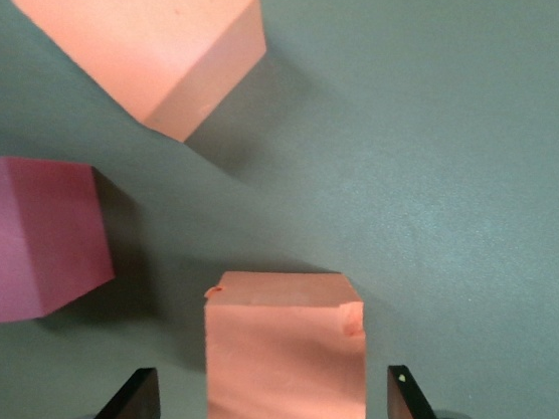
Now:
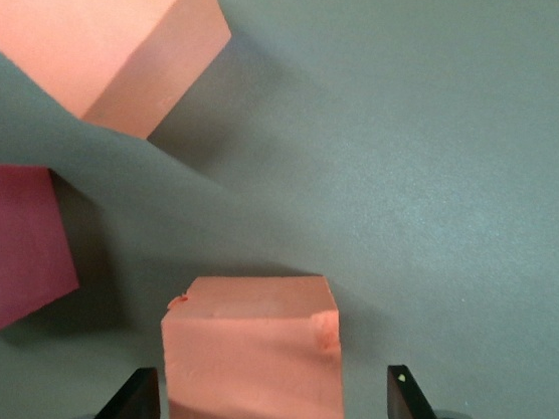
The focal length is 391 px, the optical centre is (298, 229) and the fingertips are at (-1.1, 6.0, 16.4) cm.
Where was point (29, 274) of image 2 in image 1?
[76, 263]
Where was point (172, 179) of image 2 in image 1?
[205, 180]
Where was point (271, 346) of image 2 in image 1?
[302, 332]
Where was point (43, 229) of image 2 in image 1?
[87, 222]
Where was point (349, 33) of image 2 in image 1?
[372, 52]
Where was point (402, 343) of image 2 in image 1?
[412, 338]
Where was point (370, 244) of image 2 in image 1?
[386, 245]
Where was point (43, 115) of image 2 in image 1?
[90, 117]
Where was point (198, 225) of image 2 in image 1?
[228, 223]
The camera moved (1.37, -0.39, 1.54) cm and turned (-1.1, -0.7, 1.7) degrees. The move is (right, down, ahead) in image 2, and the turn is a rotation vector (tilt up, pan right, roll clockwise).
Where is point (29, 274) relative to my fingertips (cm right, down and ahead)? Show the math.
Same point in image 1: (76, 263)
Lens distortion: small
Corrected for the turn = (76, 263) rotated by (1.1, 0.7, -1.7) degrees = (84, 262)
Shift in x = 84 − 29 = 55 px
Pixels from centre = 84 − 298 = -214 px
Depth = (focal length × move right − pixels from centre × move ahead) ÷ shift = (391 × 1.37 − (-214) × 1.54) ÷ 55 = (535.67 − (-329.56)) ÷ 55 = 865.23 ÷ 55 = 15.7 cm
Right of the camera ≈ -11.0 cm
Down from the camera ≈ 1.8 cm
Offset = (right, down, depth) − fingertips = (-11.0, 1.8, 15.7) − (-1.1, 6.0, 16.4) = (-9.9, -4.2, -0.7) cm
Is that point where the fingertips would close? no
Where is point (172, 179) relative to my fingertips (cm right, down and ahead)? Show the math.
Same point in image 1: (205, 180)
Lens distortion: small
Corrected for the turn = (205, 180) rotated by (1.1, 0.7, -1.7) degrees = (208, 175)
Shift in x = 208 − 172 = 36 px
Pixels from centre = 208 − 298 = -90 px
Depth = (focal length × move right − pixels from centre × move ahead) ÷ shift = (391 × 1.37 − (-90) × 1.54) ÷ 36 = (535.67 − (-138.6)) ÷ 36 = 674.27 ÷ 36 = 18.7 cm
Right of the camera = (x − centre x) × depth ÷ focal length = (172 − 298) × 18.7 ÷ 391 = -6.0 cm
Down from the camera = (y − centre y) × depth ÷ focal length = (179 − 229) × 18.7 ÷ 391 = -2.4 cm
Offset = (right, down, depth) − fingertips = (-6.0, -2.4, 18.7) − (-1.1, 6.0, 16.4) = (-4.9, -8.4, 2.3) cm
Is that point where the fingertips would close? no
